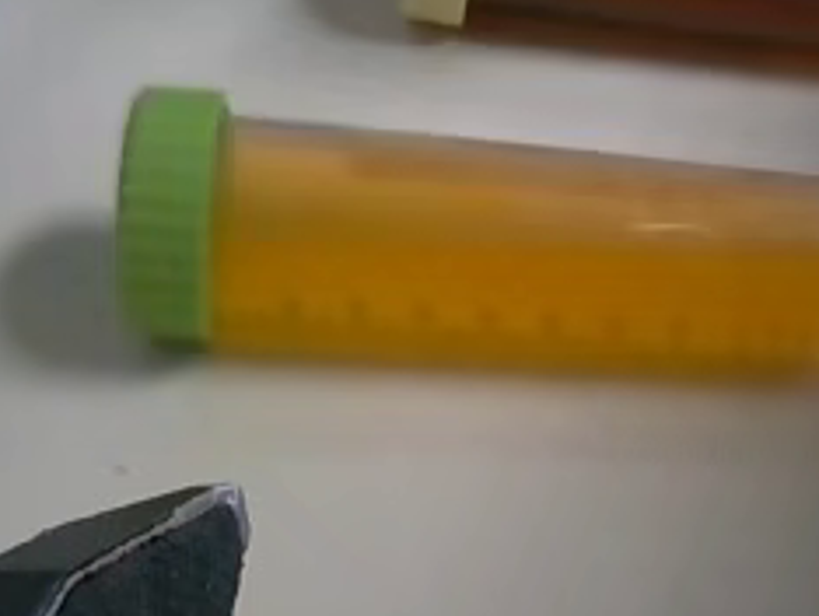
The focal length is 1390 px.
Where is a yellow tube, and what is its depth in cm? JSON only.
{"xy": [313, 243], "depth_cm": 18.4}
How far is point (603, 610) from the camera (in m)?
0.177
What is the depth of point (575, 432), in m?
0.198
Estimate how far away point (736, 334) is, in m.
0.202
